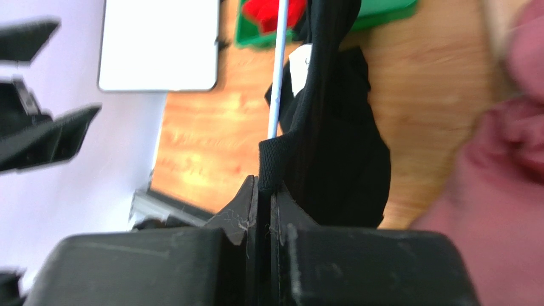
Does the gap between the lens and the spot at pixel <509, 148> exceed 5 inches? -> yes
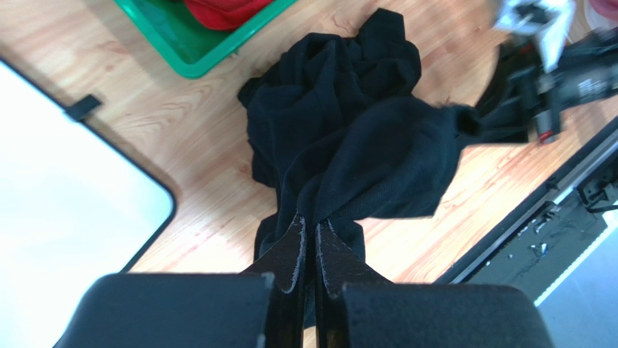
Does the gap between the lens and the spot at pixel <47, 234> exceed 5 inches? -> yes
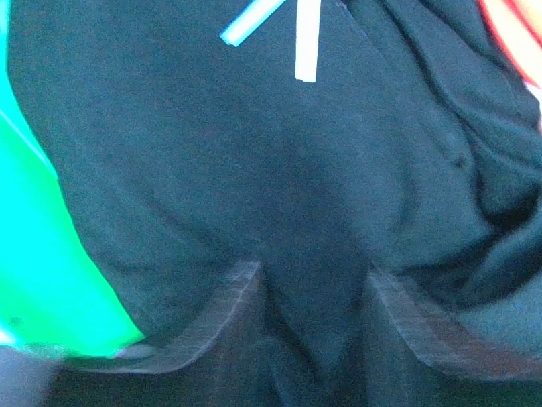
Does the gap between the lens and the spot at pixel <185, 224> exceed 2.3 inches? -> yes
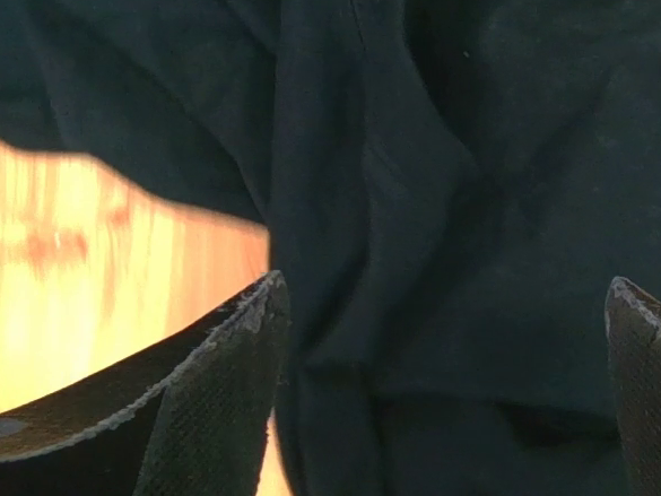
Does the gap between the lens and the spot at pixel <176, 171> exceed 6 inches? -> yes
